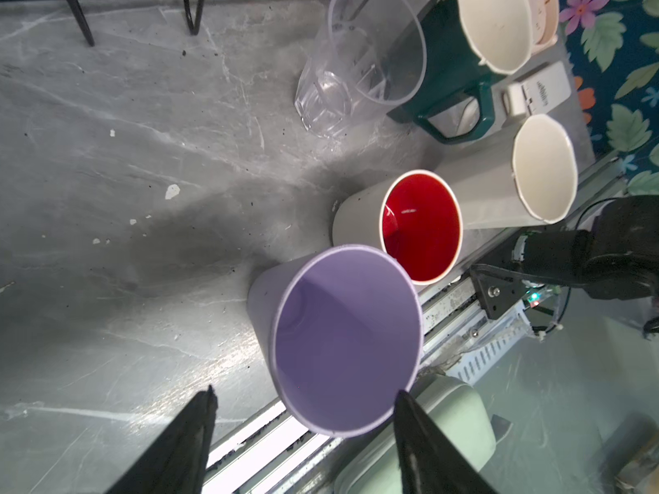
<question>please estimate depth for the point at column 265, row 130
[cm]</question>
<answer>25.0 cm</answer>
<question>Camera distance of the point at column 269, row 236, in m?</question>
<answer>0.249 m</answer>
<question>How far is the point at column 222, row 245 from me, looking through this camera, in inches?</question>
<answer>9.0 in</answer>
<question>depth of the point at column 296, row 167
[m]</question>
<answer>0.264 m</answer>
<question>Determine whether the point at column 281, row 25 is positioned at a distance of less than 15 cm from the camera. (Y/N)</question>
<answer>N</answer>
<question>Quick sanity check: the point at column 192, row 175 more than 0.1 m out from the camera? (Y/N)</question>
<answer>Y</answer>
